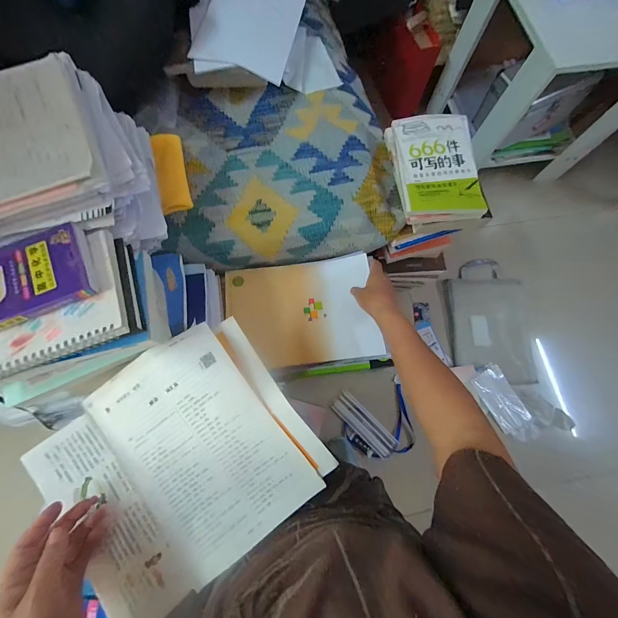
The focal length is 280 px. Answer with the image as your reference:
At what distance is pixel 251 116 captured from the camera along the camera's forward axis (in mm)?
571

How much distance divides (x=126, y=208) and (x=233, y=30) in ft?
1.58

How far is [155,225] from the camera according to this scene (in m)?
0.42

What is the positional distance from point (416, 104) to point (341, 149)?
672mm

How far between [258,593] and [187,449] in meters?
0.20

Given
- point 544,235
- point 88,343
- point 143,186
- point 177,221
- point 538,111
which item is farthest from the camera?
point 544,235

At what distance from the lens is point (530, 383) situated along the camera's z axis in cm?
81.1

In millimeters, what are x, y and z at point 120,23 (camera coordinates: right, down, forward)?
(-343, -522, 510)

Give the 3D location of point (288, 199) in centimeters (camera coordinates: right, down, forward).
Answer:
(-3.7, -19.9, 51.0)

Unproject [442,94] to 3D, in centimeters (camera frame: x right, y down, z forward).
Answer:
(47.1, -75.9, 98.8)

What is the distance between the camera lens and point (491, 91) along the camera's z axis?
0.84 m

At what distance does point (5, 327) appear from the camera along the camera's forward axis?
312mm

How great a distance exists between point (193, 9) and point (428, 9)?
795mm

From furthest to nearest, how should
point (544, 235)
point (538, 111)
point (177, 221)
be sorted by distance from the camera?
point (544, 235) → point (538, 111) → point (177, 221)

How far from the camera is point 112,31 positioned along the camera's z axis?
1.650 ft

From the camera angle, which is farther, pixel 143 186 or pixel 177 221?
pixel 177 221

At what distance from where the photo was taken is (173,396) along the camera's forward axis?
0.38m

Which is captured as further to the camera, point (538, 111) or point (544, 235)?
point (544, 235)

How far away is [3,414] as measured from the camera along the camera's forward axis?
16.56 inches

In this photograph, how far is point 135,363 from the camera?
374 millimetres

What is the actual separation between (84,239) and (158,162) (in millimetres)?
210

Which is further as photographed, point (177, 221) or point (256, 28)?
point (256, 28)

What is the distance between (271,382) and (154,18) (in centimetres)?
72.1
